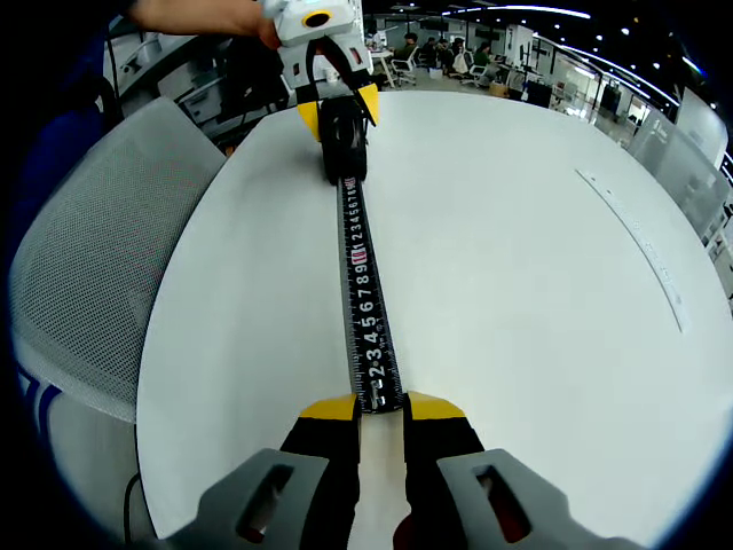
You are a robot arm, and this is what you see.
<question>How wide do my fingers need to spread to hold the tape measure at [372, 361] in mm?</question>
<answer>25mm.</answer>
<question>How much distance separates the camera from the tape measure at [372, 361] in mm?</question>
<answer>124mm.</answer>
